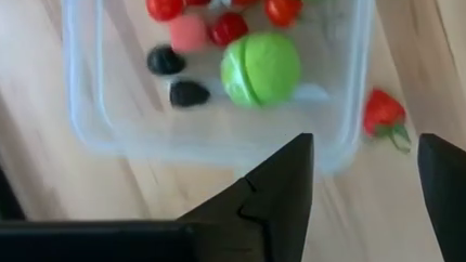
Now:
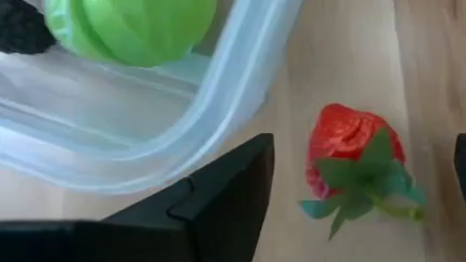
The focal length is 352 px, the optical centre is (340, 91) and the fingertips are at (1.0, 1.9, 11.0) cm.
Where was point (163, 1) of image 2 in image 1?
[282, 71]
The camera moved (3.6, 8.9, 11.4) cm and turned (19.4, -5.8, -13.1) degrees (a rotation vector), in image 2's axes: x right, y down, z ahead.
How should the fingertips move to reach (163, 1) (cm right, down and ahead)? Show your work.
Match in image 1: (282, 71)
Lens distortion: small
Without the rotation = (282, 71) rotated by (-19.4, 5.8, 13.1) degrees = (309, 182)
Disparity in y = 182 - 1 = 181 px
Pixels from centre = 182 - 91 = 91 px
Depth = (focal length * move down - pixels from centre * move ahead) / disparity = (352 * 8.9 - 91 * 11.4) / 181 = (3132.8 - 1037.4) / 181 = 2095.4 / 181 = 11.6 cm
Right of the camera = (x - centre x) * depth / focal length = (163 - 340) * 11.6 / 352 = -5.8 cm
Down from the camera = (y - centre y) * depth / focal length = (1 - 91) * 11.6 / 352 = -3.0 cm
Offset = (right, down, depth) - fingertips = (-5.8, -3.0, 11.6) - (1.0, 1.9, 11.0) = (-6.8, -4.9, 0.6) cm
Between the fingers? no
